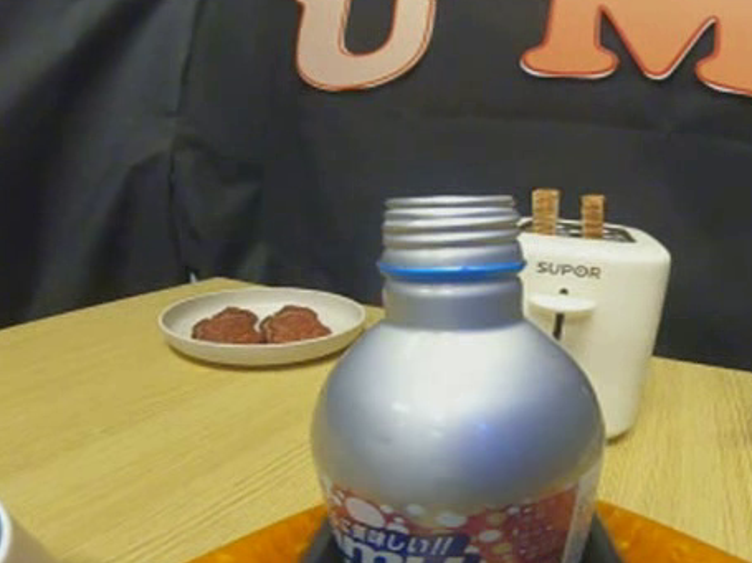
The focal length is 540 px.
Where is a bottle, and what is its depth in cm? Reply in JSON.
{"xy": [458, 438], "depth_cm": 9.8}
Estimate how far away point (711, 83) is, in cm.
57.7
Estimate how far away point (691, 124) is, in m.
0.612
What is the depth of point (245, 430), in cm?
37.1
